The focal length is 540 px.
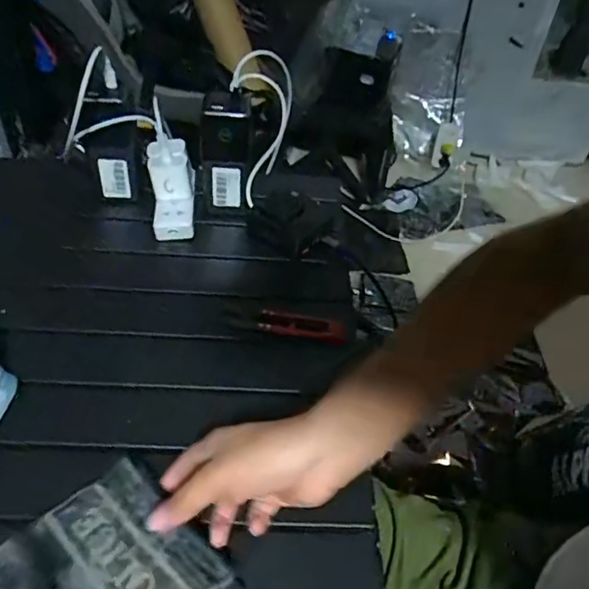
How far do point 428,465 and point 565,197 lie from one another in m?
1.11

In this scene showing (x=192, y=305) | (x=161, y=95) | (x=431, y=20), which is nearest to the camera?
(x=192, y=305)

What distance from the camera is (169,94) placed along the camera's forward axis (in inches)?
42.70

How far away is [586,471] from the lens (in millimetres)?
626

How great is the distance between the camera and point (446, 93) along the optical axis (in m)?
1.45

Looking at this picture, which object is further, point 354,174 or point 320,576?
point 354,174

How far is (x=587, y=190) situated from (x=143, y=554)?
1.67 m

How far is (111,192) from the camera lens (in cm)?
63.4

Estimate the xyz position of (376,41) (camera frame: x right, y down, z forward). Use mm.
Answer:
(180, -558, 1184)

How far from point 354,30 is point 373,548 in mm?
1089

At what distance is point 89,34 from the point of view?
3.538 ft

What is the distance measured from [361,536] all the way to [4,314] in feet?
1.24

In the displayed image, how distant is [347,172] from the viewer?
1.45 metres

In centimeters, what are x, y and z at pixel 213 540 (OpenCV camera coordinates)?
(-5.4, 16.2, 35.5)

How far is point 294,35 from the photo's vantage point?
1152 millimetres

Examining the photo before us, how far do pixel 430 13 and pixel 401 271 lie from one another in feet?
1.96

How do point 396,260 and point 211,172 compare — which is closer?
point 211,172

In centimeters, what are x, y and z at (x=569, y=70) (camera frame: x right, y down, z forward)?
(80.4, -65.5, 157.0)

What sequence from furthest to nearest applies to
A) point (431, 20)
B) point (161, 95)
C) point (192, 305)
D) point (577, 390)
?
point (431, 20)
point (161, 95)
point (577, 390)
point (192, 305)

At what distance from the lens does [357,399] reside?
0.32m

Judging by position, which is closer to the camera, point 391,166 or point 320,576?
point 320,576

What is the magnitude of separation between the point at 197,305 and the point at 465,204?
1.01m

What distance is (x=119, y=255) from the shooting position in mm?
600
